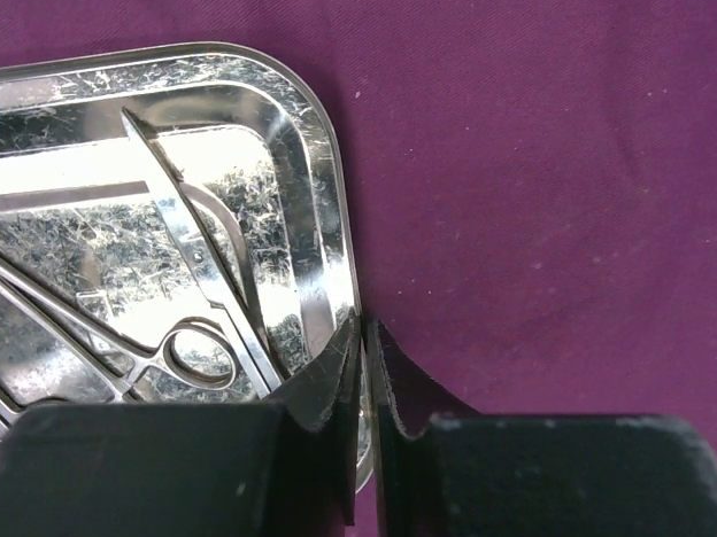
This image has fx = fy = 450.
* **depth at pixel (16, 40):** 0.130 m
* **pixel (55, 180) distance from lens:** 0.137 m
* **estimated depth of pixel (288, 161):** 0.131 m
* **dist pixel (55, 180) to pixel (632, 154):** 0.172 m
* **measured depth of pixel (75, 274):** 0.147 m
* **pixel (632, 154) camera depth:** 0.130 m
